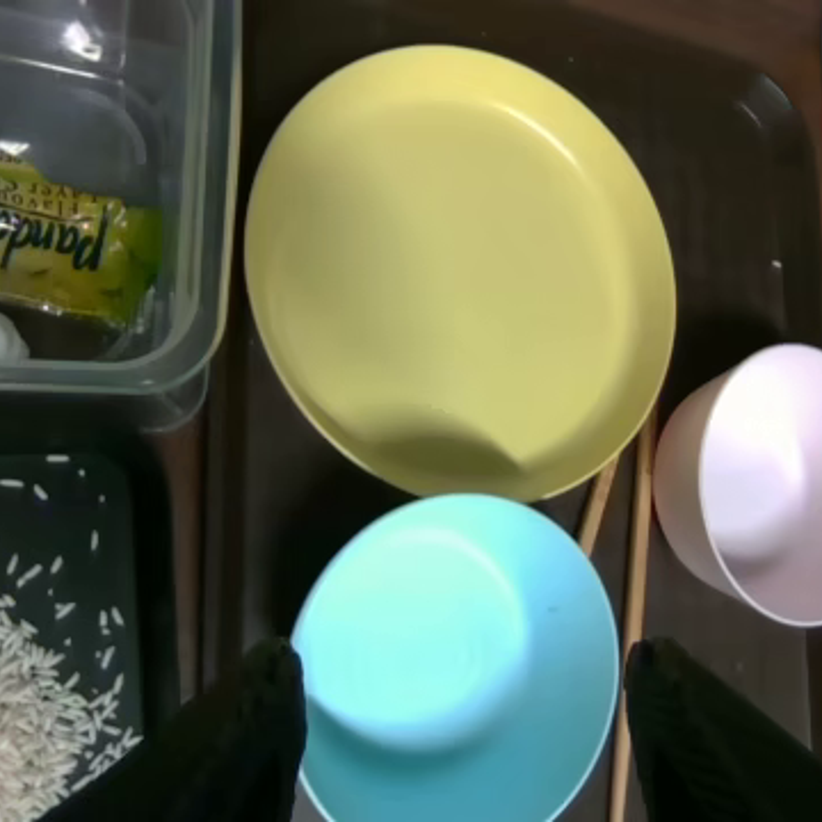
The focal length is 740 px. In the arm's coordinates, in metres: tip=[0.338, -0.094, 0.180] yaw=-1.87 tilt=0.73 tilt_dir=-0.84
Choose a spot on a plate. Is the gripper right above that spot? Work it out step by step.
Plate: pixel (462, 261)
Going straight down, the gripper lands at: (234, 576)
Offset right in the picture ≈ 0.084 m
Offset up in the picture ≈ 0.127 m
Picture right, in the arm's axes = (cos(yaw), sin(yaw)) = (cos(-1.87), sin(-1.87)) = (-0.295, -0.956)
Picture up, in the arm's axes = (-sin(yaw), cos(yaw)) = (0.956, -0.295)
Move = offset right × picture right + offset up × picture up = 0.084 × (-0.295, -0.956) + 0.127 × (0.956, -0.295) = (0.097, -0.118) m
New position = tip + move = (0.338, -0.094) + (0.097, -0.118) = (0.435, -0.212) m
Length of the move = √(0.097² + (-0.118)²) = 0.153 m
Lined up (within 0.02 m)? 0.153 ≥ 0.02, so no
